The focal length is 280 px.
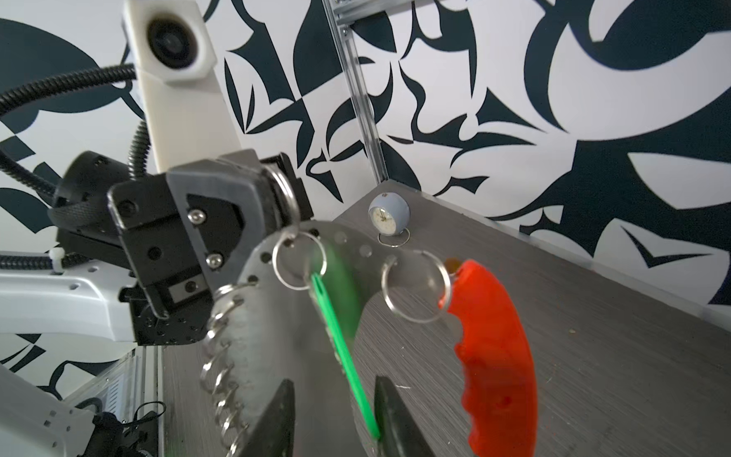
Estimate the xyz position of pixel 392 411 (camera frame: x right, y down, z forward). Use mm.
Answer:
(7, 45, 73)

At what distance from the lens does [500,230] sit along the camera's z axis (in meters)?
0.575

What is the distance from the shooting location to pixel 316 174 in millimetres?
767

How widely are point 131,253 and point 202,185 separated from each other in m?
0.052

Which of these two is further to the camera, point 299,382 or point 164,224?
point 164,224

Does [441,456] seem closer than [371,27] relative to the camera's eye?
Yes

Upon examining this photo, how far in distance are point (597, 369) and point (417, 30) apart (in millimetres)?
562

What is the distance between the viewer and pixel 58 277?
0.637ft

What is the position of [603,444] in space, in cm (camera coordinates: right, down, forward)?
(25.6, 21.9, 32.9)

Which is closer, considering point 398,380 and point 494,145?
point 398,380

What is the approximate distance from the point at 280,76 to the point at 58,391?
33.99 inches

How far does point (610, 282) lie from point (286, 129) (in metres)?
0.675

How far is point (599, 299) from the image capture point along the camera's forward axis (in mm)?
439

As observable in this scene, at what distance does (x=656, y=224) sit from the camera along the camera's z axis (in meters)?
0.412

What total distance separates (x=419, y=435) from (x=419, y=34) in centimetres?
60.4

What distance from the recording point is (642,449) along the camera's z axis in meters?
0.320

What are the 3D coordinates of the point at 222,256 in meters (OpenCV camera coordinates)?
(-0.069, 0.012, 0.125)

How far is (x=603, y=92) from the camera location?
1.245 ft

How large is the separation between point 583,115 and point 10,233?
3.113 feet

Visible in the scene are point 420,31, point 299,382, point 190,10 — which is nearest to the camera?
point 299,382

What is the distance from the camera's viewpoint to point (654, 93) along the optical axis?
34.7 centimetres

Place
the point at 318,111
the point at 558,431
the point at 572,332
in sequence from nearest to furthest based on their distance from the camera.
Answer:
the point at 558,431
the point at 572,332
the point at 318,111

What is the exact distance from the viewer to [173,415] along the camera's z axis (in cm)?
48.2
